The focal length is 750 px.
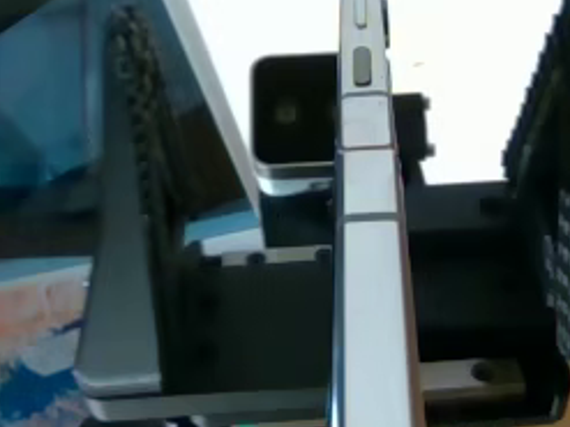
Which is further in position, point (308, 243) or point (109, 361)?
point (308, 243)

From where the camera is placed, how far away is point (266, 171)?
0.237m

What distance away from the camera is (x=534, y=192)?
180mm

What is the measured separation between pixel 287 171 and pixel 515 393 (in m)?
0.099

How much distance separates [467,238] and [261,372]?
6.6cm

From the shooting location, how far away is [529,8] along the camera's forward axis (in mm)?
651

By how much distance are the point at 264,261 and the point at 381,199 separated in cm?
11.7

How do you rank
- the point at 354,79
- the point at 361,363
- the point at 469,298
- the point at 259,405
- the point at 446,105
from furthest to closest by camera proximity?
the point at 446,105 → the point at 469,298 → the point at 259,405 → the point at 354,79 → the point at 361,363

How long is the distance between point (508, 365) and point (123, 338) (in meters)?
0.093

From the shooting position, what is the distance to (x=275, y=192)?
0.789ft

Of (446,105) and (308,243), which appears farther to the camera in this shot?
(446,105)

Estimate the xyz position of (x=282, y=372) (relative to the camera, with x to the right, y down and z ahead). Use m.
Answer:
(0.000, 0.037, 0.175)

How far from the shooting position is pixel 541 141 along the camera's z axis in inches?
6.66

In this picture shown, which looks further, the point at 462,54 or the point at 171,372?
the point at 462,54

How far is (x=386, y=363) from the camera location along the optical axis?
0.080 m

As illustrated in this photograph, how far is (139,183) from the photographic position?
0.521ft

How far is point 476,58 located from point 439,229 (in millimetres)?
554

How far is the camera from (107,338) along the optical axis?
0.162 metres

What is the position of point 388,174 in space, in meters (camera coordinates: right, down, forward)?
(0.014, -0.005, 0.100)

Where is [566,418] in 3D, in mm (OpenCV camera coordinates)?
(337, 245, 855)

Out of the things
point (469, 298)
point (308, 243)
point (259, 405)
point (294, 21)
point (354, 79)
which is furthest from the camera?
point (294, 21)

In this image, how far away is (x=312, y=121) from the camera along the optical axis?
9.44 inches

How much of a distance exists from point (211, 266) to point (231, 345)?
0.031 meters
